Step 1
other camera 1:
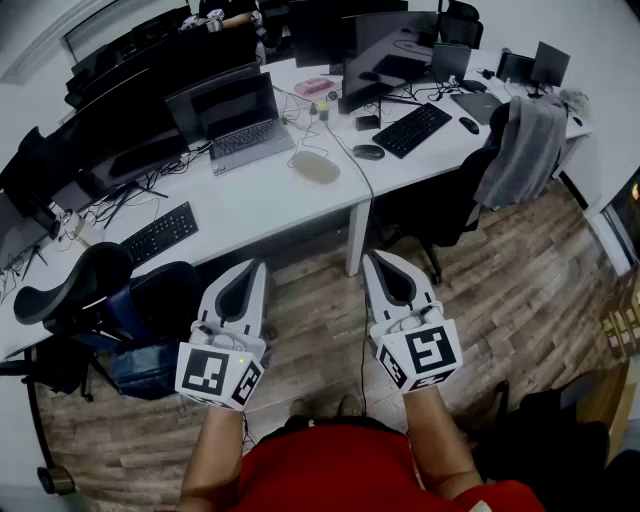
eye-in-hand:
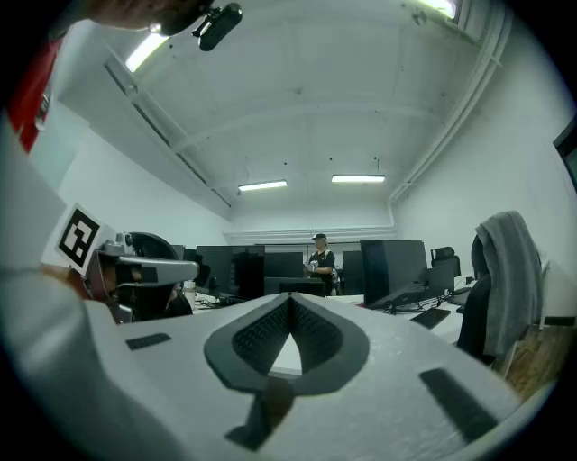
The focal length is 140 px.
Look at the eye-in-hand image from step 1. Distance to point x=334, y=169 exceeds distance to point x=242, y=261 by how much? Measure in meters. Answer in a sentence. The difference in camera distance, point x=334, y=169 minus point x=242, y=261, is 2.27 m.
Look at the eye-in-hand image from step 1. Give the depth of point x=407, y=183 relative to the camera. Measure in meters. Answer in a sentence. Seen from the camera, point x=407, y=183 lies at a depth of 2.37 m.
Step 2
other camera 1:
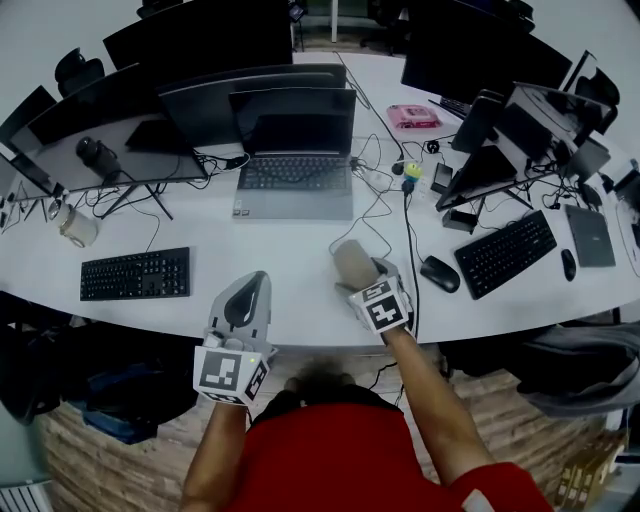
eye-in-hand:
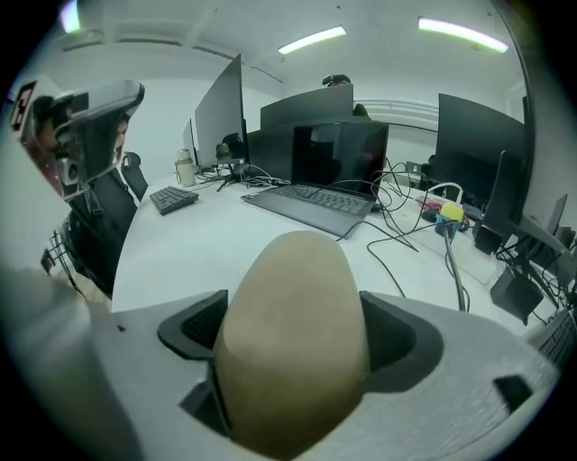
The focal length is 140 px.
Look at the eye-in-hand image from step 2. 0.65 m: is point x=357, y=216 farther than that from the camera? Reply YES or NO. NO
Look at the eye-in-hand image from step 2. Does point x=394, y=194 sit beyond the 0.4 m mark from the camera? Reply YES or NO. YES
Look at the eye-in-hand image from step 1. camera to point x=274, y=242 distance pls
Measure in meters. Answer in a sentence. The distance from the camera to point x=274, y=242 is 4.12 m.
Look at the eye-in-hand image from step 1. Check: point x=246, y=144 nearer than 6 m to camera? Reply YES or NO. YES
